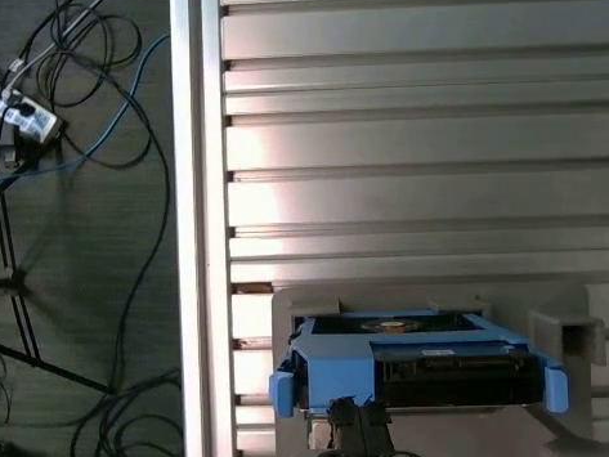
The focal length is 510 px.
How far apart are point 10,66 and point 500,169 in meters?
1.262

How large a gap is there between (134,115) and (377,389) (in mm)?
1157

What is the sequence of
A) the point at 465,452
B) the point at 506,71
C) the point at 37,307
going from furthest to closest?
the point at 37,307 > the point at 506,71 > the point at 465,452

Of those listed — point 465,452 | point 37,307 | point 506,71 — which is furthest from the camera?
point 37,307

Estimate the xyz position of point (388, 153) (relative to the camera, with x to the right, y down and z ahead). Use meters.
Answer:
(0.059, -0.052, 0.355)

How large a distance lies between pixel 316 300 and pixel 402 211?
0.086 meters

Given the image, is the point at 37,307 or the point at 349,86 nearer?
the point at 349,86

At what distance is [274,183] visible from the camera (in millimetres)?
360

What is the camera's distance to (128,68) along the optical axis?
1225 mm

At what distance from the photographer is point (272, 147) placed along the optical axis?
361 millimetres

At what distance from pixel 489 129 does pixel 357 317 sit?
0.161 m

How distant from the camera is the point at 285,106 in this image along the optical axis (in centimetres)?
36.1

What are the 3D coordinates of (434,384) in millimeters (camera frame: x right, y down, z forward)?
(52, 62, 199)

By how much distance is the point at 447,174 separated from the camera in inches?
13.84

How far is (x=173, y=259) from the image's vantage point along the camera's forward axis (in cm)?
120.5

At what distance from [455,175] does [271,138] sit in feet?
0.431

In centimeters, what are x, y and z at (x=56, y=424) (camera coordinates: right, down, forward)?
(-59.2, 46.7, 121.6)

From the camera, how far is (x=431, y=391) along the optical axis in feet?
0.653

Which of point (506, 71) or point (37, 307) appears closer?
point (506, 71)

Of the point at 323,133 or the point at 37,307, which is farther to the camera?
the point at 37,307

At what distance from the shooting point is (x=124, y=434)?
3.957 feet

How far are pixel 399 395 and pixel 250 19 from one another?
280 mm

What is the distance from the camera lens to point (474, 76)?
13.85 inches
